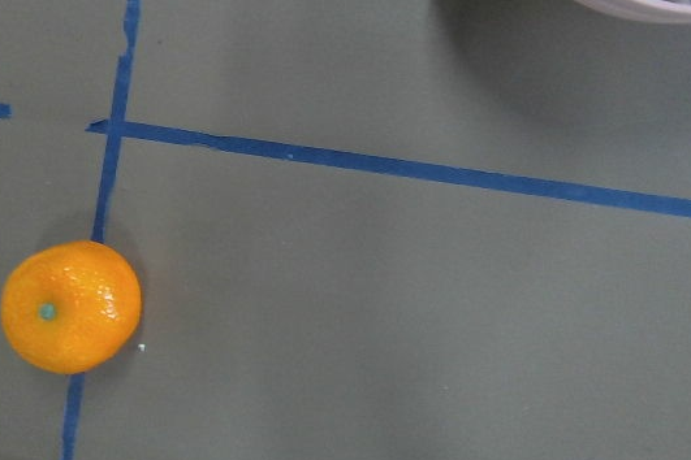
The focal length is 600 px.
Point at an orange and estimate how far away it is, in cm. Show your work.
Position in the image: (72, 296)
Edges: (44, 251), (100, 362)
Size in the image = sqrt((100 - 44)^2 + (362 - 251)^2) = 124 px
Physical size: about 6.9 cm
Distance from the camera = focal length * physical size / size in the image = 600 * 6.9 / 124 = 33.4 cm
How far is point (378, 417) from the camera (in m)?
0.359
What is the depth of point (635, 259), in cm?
34.5
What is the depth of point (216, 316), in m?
0.371
